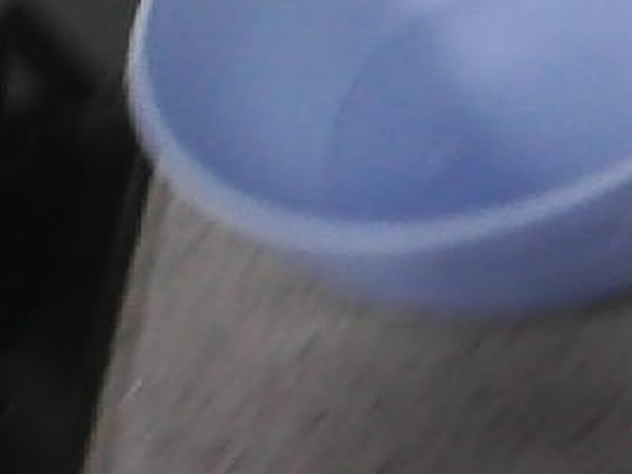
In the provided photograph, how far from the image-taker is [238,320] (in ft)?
0.97

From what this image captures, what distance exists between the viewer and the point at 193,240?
1.054ft

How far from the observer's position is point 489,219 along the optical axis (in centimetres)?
18.6

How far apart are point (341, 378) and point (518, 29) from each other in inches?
3.98

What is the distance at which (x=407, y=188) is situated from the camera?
11.06 inches

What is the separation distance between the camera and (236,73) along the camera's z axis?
0.894ft

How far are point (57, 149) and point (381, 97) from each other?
116mm

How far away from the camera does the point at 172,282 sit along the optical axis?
31.5cm

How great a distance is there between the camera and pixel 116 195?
342 mm

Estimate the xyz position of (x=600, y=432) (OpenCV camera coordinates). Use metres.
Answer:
(0.059, 0.041, 0.233)

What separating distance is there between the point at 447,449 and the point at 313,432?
0.113 ft

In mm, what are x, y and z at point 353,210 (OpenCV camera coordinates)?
(9, -6, 277)

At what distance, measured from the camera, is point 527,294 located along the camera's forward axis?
8.38 inches

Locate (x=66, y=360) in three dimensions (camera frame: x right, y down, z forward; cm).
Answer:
(-6.5, 3.3, 31.2)

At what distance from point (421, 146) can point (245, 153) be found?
5.1 cm

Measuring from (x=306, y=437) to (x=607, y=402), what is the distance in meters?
0.07

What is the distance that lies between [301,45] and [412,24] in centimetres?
3.4

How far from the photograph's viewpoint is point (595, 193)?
18.0 cm
